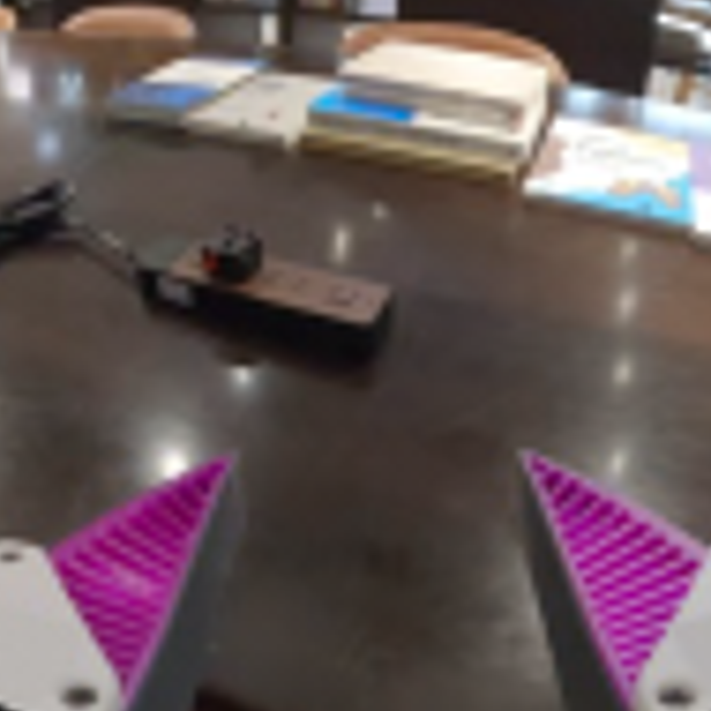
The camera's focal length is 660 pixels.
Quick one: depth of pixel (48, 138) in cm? 79.1
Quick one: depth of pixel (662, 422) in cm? 43.1
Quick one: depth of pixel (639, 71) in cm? 156.9
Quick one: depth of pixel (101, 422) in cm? 43.2
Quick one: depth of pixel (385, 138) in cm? 72.4
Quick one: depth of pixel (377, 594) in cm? 34.6
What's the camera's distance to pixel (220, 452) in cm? 42.1
